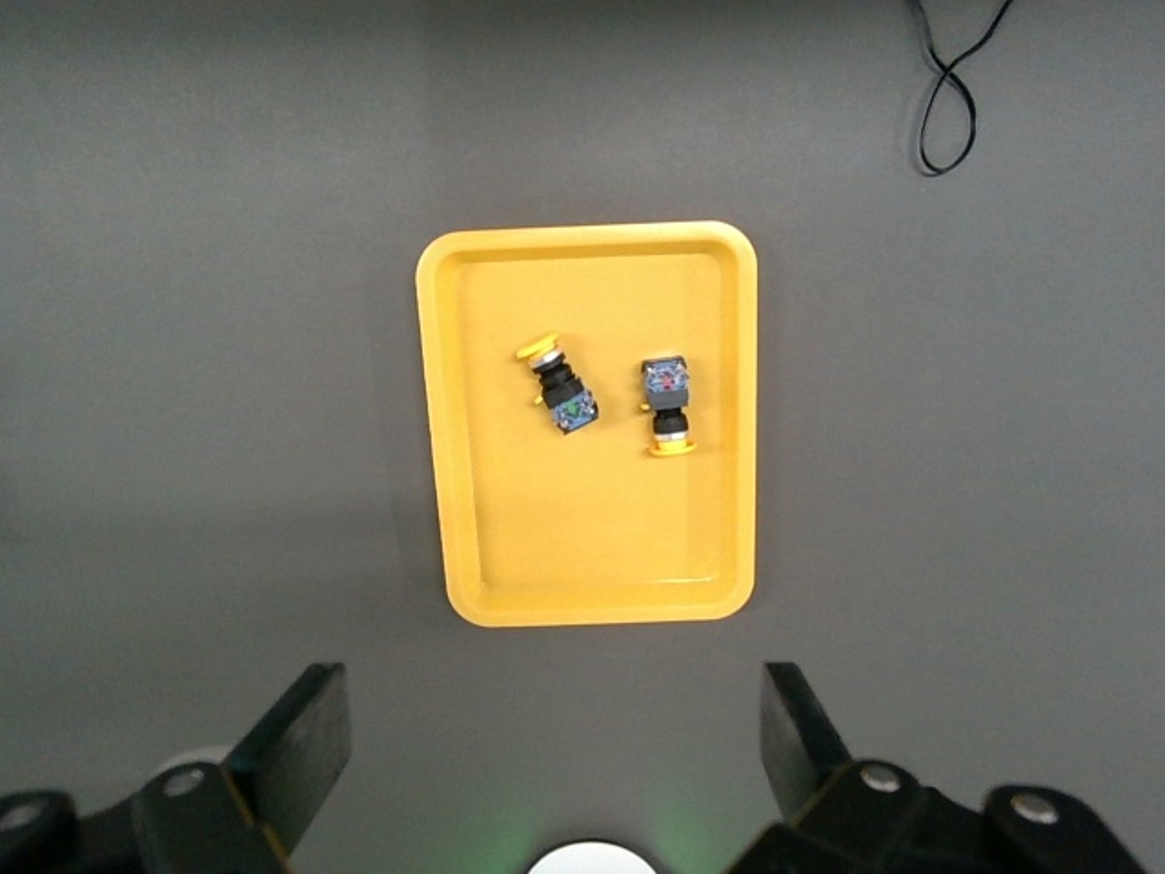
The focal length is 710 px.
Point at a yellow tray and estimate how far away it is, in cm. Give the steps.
Position in the image: (568, 528)
Edge pixels: (585, 228), (601, 621)
Size in pixels = √((601 − 585)² + (621 − 228)²) = 393 px
Actual size ≈ 33.2 cm
Depth = focal length × actual size / size in pixels = 710 × 33.2 / 393 = 60.0 cm
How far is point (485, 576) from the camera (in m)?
0.635
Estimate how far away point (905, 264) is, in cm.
56.9
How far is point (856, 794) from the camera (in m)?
0.101
